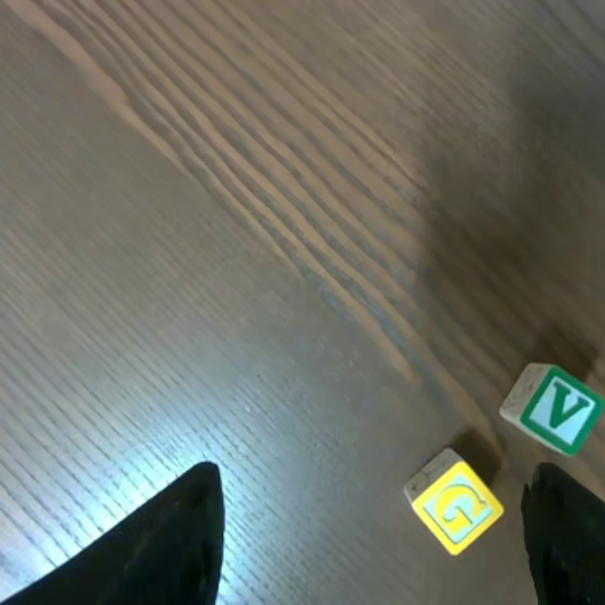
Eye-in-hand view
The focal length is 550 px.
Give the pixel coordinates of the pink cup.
No pink cup in view.
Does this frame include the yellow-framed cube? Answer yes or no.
Yes.
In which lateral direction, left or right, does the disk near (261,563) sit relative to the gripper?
Not found.
